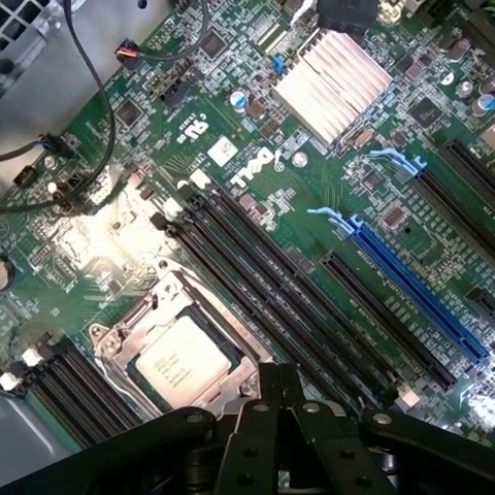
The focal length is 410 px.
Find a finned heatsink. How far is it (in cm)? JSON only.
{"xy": [333, 83], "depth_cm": 19.8}
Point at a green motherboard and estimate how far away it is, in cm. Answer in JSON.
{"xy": [84, 262], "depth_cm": 22.9}
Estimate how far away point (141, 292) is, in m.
0.22
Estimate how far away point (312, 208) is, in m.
0.21
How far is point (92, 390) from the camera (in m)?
0.23
